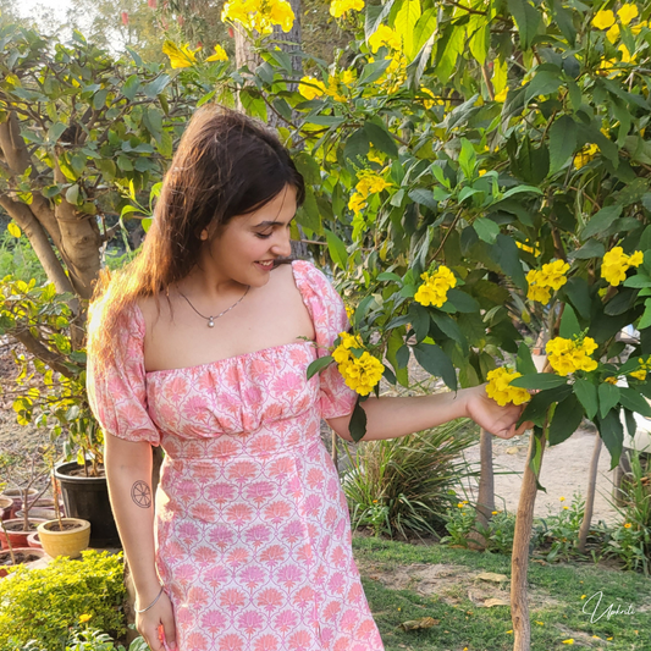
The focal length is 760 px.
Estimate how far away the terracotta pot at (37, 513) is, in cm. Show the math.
Endpoints: (15, 513), (55, 513)
Real size ~ 20.3 cm
Size in the image = 55 - 15 = 40 px
Depth = focal length * real size / size in the image = 760 * 20.3 / 40 = 385.7 cm
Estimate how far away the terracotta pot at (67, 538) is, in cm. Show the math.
Endpoints: (38, 534), (90, 534)
Real size ~ 22.0 cm
Size in the image = 90 - 38 = 52 px
Depth = focal length * real size / size in the image = 760 * 22.0 / 52 = 321.5 cm
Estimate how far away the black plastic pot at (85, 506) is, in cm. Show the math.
Endpoints: (76, 461), (96, 547)
Real size ~ 39.2 cm
Size in the image = sqrt((96 - 76)**2 + (547 - 461)**2) = 88 px
Depth = focal length * real size / size in the image = 760 * 39.2 / 88 = 338.5 cm
